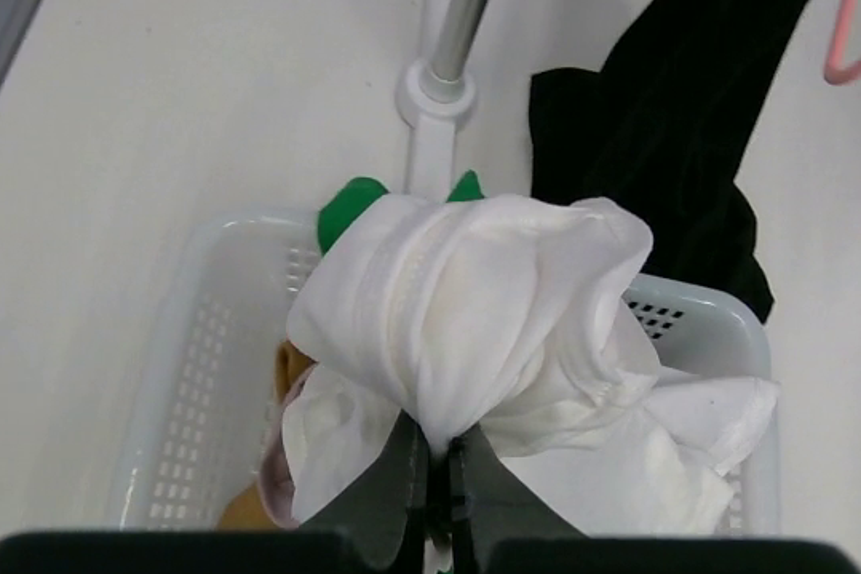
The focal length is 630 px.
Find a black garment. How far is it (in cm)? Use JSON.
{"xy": [649, 133], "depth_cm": 37.6}
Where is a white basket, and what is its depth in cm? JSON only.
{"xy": [205, 413], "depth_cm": 35.6}
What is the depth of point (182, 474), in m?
0.335
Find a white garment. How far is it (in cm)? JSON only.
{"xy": [454, 314], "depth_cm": 12.3}
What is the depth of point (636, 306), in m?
0.386
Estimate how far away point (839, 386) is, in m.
0.508
